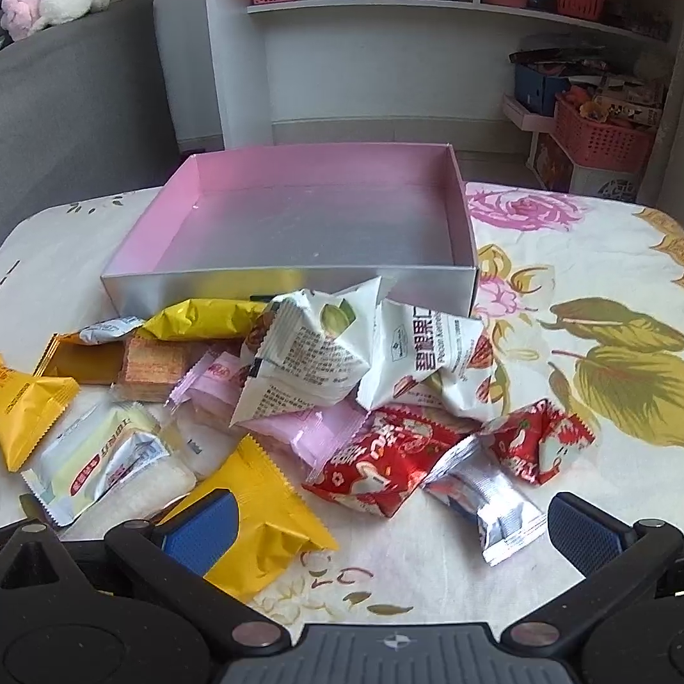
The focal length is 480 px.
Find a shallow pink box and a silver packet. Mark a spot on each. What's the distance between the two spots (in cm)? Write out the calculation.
Shallow pink box: at (263, 222), depth: about 38.2 cm
Silver packet: at (469, 478), depth: about 22.2 cm
Difference in the image plane: about 23.7 cm
Depth difference = 38.2 - 22.2 = 16.0 cm
Straight-line distance = sqrt(difference in the image plane^2 + depth difference^2) = sqrt(23.7^2 + 16.0^2) = 28.6 cm
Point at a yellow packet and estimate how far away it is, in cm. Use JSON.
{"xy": [277, 528], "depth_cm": 18.0}
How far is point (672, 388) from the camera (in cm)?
28.1
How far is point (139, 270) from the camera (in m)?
0.318
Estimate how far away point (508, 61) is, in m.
1.004
